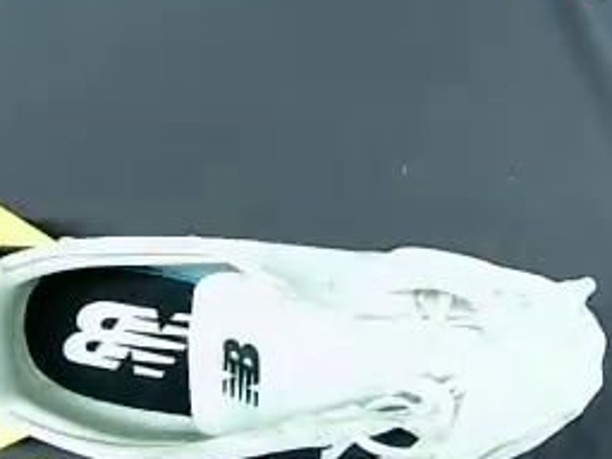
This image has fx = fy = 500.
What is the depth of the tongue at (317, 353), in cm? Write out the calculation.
True size ≈ 7.5 cm
Opposite edges: (190, 353), (412, 353)
Size in pixels = 412 − 190 = 222 px
Depth = focal length × true size ÷ size in pixels = 500 × 7.5 ÷ 222 = 16.9 cm
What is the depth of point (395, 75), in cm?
25.2
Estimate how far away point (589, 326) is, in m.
0.186
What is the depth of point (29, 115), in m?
0.252
